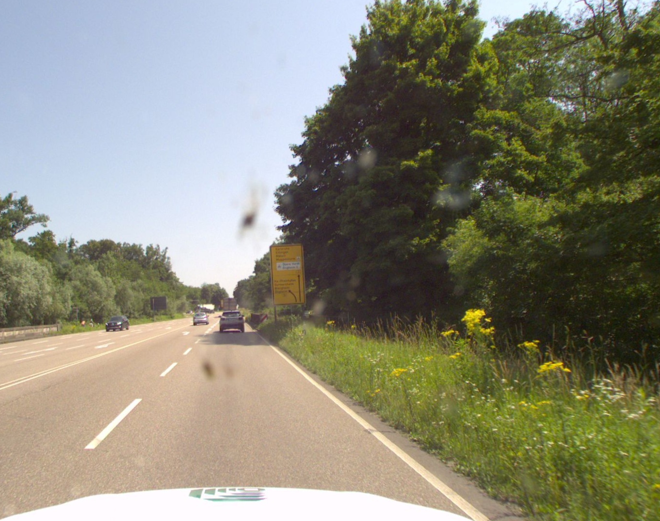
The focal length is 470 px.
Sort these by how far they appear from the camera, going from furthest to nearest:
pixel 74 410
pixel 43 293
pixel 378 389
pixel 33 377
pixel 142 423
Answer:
pixel 43 293 → pixel 33 377 → pixel 378 389 → pixel 74 410 → pixel 142 423

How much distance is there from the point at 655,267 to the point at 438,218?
11747 mm

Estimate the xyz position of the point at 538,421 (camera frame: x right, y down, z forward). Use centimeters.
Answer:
(195, 157, 502)

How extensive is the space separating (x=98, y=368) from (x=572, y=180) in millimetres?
14197

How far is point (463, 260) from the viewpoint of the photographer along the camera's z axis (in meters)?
19.4

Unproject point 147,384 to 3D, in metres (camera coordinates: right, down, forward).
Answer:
(-3.87, 2.59, 9.23)

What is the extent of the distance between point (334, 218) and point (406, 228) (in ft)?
14.4

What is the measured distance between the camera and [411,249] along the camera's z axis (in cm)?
2284

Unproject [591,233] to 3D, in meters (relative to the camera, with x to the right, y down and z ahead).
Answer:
(5.97, -0.54, 13.10)

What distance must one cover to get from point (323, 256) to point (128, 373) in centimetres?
1806

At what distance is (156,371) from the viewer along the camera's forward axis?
11.3 metres

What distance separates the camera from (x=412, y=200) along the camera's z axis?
23897mm

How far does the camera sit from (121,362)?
1345 centimetres

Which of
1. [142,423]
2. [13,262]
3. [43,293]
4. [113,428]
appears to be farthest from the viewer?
[43,293]

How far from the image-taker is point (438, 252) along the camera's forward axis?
79.2 feet

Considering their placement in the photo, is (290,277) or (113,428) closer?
(113,428)

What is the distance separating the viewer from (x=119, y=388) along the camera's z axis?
345 inches

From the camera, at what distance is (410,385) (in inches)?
292

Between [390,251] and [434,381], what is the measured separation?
52.1 feet

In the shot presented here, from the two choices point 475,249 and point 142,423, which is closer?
point 142,423

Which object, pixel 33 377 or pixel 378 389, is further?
pixel 33 377

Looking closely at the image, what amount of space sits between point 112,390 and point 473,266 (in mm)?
13382

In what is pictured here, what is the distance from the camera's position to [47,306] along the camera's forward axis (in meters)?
59.3
